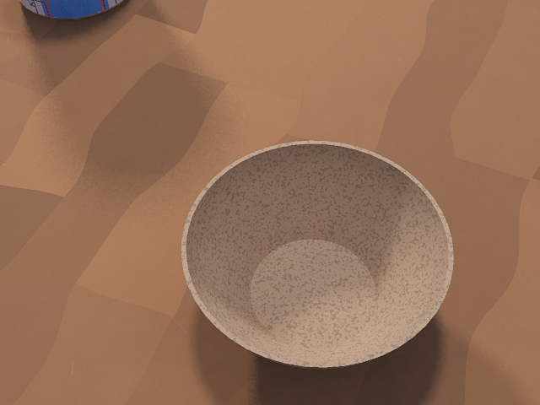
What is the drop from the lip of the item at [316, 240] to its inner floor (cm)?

3.7

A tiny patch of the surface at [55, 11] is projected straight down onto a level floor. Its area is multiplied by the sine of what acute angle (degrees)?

0

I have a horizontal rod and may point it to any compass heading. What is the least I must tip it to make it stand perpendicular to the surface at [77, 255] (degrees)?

90

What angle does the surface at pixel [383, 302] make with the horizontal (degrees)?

53

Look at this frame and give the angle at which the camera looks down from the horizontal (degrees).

52

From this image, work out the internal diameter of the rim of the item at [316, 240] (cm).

9.6

